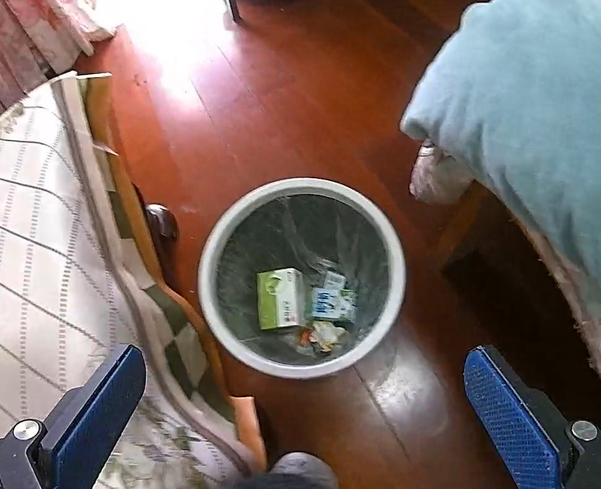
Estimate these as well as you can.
Work out how far the white bin at 302,369 is from the camera's viewpoint. 16.3 inches
Pick the farther one: the point at 470,92 or the point at 338,294. the point at 338,294
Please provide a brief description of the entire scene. A lined bin containing a green and white box, a small packet and some scraps stands on a glossy reddish-brown wooden floor. Checked and patterned fabric lies along the left side, while a pale blue-green cloth or cushion occupies the upper right. Bright light reflects off the floor near the top, and parts of a gripper appear at the lower corners.
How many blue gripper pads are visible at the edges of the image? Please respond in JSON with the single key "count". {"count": 2}
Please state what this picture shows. The picture shows a top-down view of a round, white-rimmed bin with a few pieces of rubbish in it, standing on a reddish-brown wooden floor between fabric-covered furnishings.
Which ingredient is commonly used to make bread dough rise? Yeast.
depth of the point at 399,297 16.8 inches
Need depth of the green carton at 281,299 from the camera. 22.0 inches
